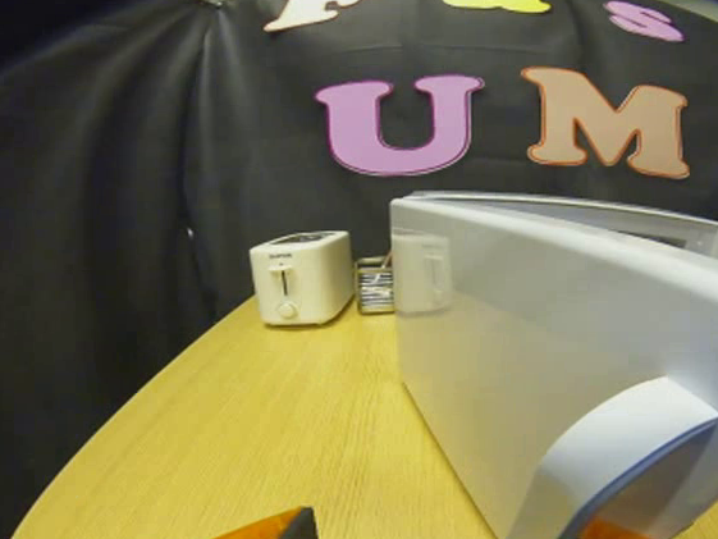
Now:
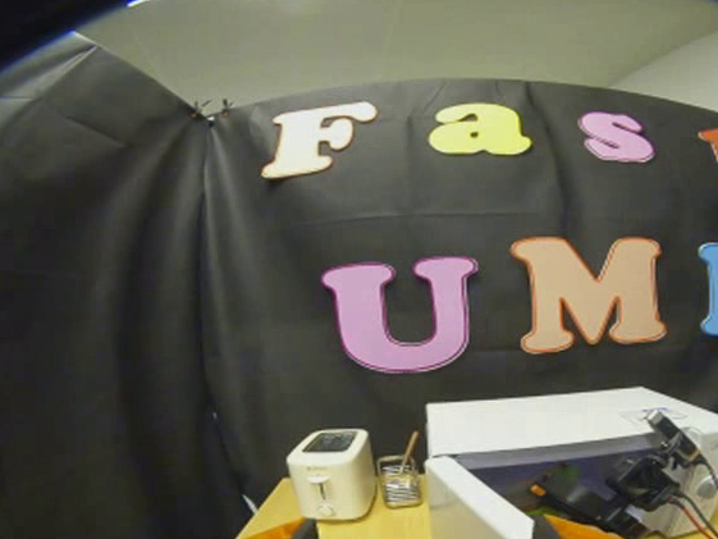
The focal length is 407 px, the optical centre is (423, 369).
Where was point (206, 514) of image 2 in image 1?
[166, 337]
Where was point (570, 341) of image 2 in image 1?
[582, 158]
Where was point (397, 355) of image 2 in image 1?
[389, 158]
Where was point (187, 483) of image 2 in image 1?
[155, 298]
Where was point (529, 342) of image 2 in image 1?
[536, 152]
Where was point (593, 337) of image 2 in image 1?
[609, 159]
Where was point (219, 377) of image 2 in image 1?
[194, 185]
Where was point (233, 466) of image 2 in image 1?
[204, 285]
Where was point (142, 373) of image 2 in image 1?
[110, 184]
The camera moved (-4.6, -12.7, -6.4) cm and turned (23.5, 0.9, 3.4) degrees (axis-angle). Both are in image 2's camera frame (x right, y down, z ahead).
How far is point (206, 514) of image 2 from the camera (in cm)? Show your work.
Match in image 1: (166, 337)
Lens distortion: too large to triangulate
Depth by eye ≈ 79.5 cm
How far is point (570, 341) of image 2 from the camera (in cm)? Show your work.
Match in image 1: (582, 158)
Lens distortion: too large to triangulate
Depth by eye ≈ 84.6 cm
